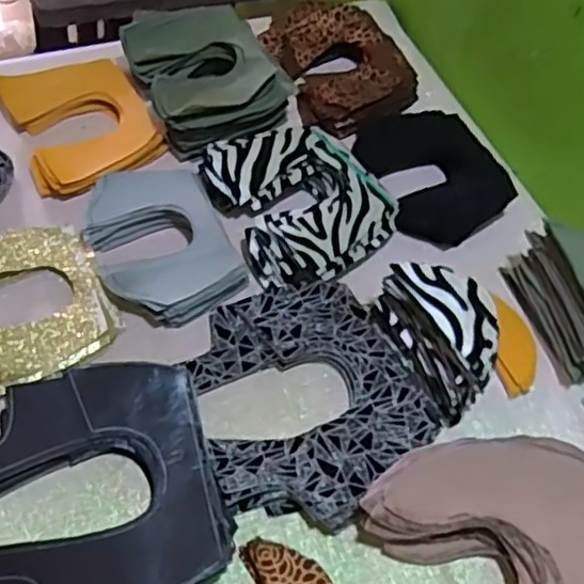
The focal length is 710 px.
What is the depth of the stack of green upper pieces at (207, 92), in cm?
75.3
